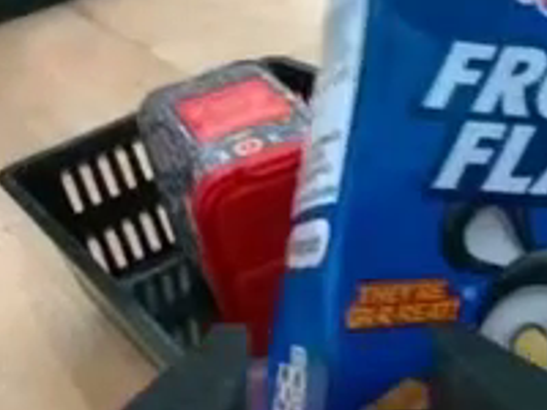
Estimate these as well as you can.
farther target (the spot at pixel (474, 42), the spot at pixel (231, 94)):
the spot at pixel (231, 94)
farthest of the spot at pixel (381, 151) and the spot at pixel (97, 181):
the spot at pixel (97, 181)
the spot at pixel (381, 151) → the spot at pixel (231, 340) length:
0.029 metres
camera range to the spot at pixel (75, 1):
0.738 metres
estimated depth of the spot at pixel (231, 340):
0.098 metres
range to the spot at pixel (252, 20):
0.574 metres
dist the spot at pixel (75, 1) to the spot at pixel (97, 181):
0.483 metres
